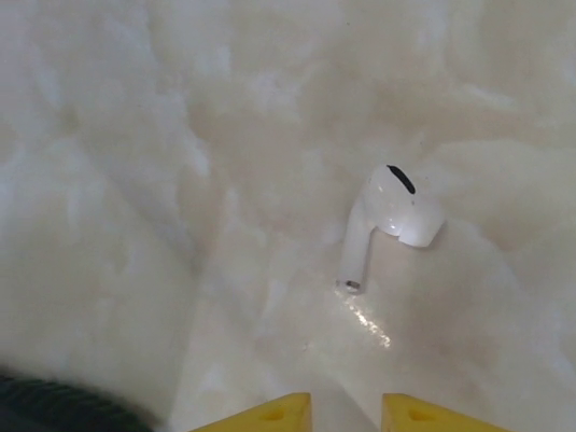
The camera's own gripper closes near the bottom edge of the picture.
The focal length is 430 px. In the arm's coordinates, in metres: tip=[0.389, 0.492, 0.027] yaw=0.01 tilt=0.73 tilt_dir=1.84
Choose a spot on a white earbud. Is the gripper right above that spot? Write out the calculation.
White earbud: at (389, 206)
Going straight down, the gripper lands at: (357, 408)
Error right in the image ≈ 0.010 m
Error up in the image ≈ 0.052 m
Image right, in the arm's axes = (cos(yaw), sin(yaw)) = (cos(0.01), sin(0.01)) = (1.000, 0.010)
Image up, in the arm's axes = (-sin(yaw), cos(yaw)) = (-0.010, 1.000)
Move = error right × image right + error up × image up = 0.010 × (1.000, 0.010) + 0.052 × (-0.010, 1.000) = (0.009, 0.052) m
Goal = tip + move = (0.389, 0.492) + (0.009, 0.052) = (0.398, 0.544) m
Length of the move = √(0.009² + 0.052²) = 0.053 m
Lined up (within 0.02 m)? 0.053 ≥ 0.02, so no
